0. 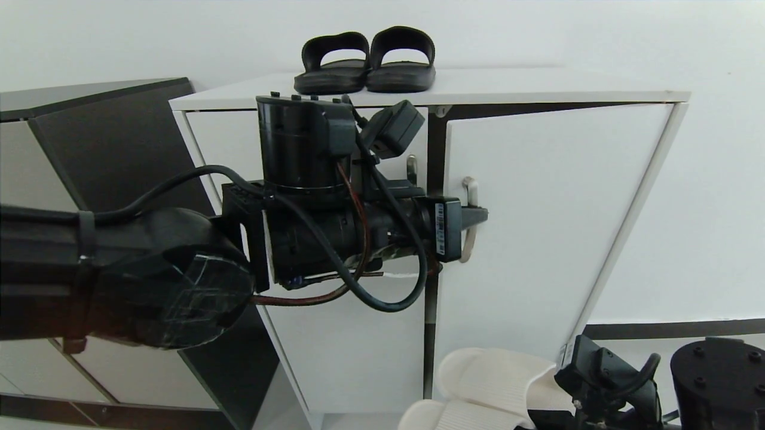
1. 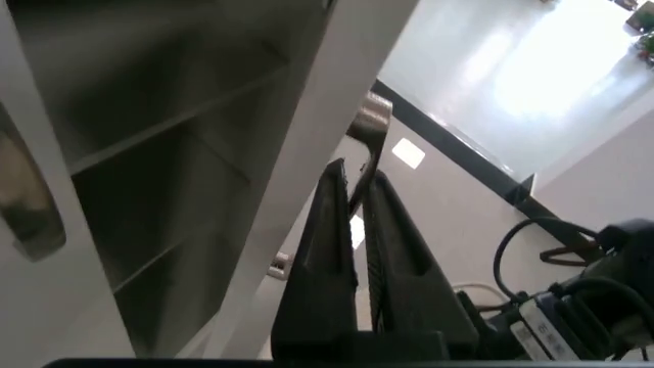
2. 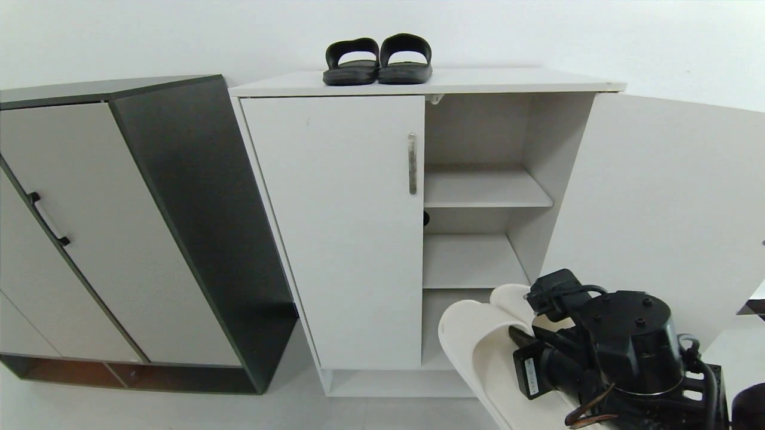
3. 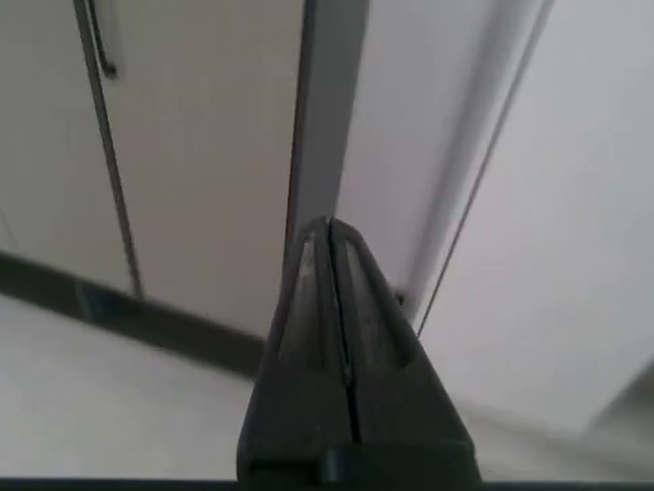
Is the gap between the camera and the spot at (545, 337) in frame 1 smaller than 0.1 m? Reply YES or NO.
NO
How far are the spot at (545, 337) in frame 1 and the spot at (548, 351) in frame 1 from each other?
0.008 m
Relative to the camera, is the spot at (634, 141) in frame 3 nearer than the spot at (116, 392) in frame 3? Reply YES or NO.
YES
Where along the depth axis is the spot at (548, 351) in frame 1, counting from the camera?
0.215 m
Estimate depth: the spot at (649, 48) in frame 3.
0.325 m
